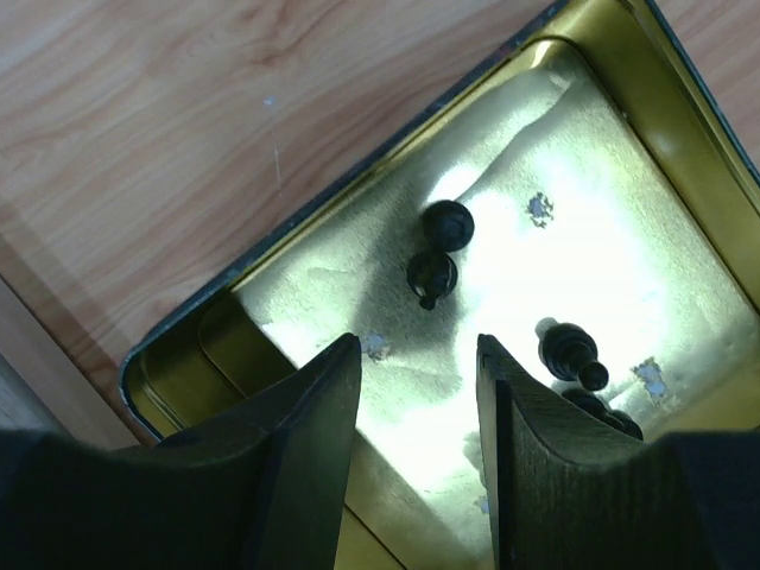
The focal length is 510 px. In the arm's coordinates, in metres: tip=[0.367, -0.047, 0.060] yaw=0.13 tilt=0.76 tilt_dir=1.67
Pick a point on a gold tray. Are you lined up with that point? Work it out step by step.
Gold tray: at (637, 244)
Where the gripper would land, going straight down: (418, 324)
Gap right in the image: about 0.080 m
Gap up in the image: about 0.030 m
Image right, in the arm's axes = (cos(yaw), sin(yaw)) = (cos(0.13), sin(0.13)) = (0.992, 0.130)
Image up, in the arm's axes = (-sin(yaw), cos(yaw)) = (-0.130, 0.992)
Move = gap right * image right + gap up * image up = 0.080 * (0.992, 0.130) + 0.030 * (-0.130, 0.992) = (0.075, 0.040) m
Goal = tip + move = (0.367, -0.047) + (0.075, 0.040) = (0.442, -0.007) m
Distance to move = sqrt(0.075^2 + 0.040^2) = 0.085 m
Lined up (within 0.02 m)? 0.085 >= 0.02, so no
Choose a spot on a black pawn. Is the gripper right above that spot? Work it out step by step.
Black pawn: at (567, 349)
Where the gripper would land, going straight down: (418, 324)
Gap right in the image: about 0.053 m
Gap up in the image: about -0.007 m
Image right, in the arm's axes = (cos(yaw), sin(yaw)) = (cos(0.13), sin(0.13)) = (0.992, 0.130)
Image up, in the arm's axes = (-sin(yaw), cos(yaw)) = (-0.130, 0.992)
Move = gap right * image right + gap up * image up = 0.053 * (0.992, 0.130) + (-0.007) * (-0.130, 0.992) = (0.053, 0.000) m
Goal = tip + move = (0.367, -0.047) + (0.053, 0.000) = (0.420, -0.047) m
Distance to move = sqrt(0.053^2 + 0.000^2) = 0.053 m
Lined up (within 0.02 m)? 0.053 >= 0.02, so no
